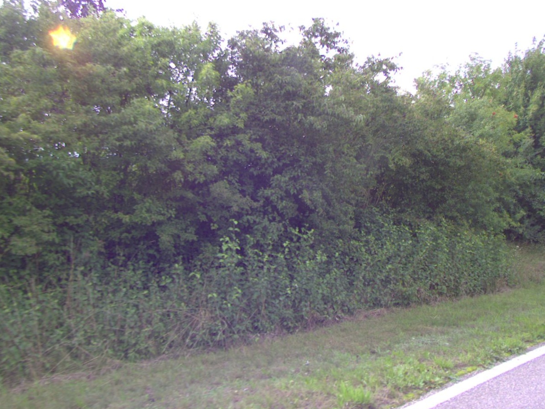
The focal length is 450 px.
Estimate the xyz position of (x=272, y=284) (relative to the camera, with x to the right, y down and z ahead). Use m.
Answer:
(-0.02, 1.11, 6.51)

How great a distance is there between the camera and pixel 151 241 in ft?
23.2

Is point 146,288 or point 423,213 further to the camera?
point 423,213

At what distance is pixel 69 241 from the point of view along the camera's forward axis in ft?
20.4

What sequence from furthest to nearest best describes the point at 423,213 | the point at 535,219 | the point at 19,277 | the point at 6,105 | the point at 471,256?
1. the point at 535,219
2. the point at 423,213
3. the point at 471,256
4. the point at 19,277
5. the point at 6,105

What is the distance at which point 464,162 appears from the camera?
40.8 feet

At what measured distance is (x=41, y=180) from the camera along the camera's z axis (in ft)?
18.5

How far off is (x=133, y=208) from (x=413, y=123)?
5622 millimetres

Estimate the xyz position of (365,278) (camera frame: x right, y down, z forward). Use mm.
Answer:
(1662, 1301, 8376)

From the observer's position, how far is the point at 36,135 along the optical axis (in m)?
4.71

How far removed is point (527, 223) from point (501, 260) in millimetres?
6600

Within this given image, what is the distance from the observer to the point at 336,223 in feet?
29.7

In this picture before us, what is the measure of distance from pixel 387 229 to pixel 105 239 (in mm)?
6360

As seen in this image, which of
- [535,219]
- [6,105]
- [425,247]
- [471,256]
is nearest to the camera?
[6,105]

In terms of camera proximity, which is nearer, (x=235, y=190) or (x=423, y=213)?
(x=235, y=190)

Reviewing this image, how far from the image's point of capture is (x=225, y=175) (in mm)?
7908

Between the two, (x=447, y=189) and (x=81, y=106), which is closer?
(x=81, y=106)

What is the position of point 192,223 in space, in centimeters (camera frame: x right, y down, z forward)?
(-136, 31, 760)

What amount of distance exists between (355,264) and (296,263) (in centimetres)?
206

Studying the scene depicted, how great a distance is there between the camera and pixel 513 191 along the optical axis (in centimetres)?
1471

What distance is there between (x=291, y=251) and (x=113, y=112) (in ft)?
12.6

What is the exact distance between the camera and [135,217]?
6.35 meters

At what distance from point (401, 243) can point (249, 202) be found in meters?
3.61
